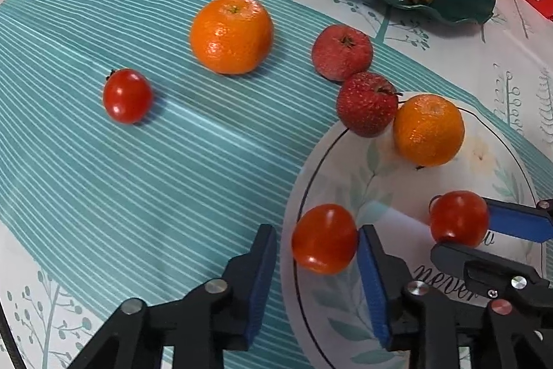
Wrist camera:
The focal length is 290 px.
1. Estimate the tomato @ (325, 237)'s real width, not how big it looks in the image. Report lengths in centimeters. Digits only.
2.7
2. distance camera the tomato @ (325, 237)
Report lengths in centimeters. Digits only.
11.3
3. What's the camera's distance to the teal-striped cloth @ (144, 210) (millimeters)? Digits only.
118
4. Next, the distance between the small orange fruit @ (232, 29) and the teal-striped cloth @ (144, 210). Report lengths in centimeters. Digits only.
9.6
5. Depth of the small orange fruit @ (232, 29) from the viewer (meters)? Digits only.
0.124
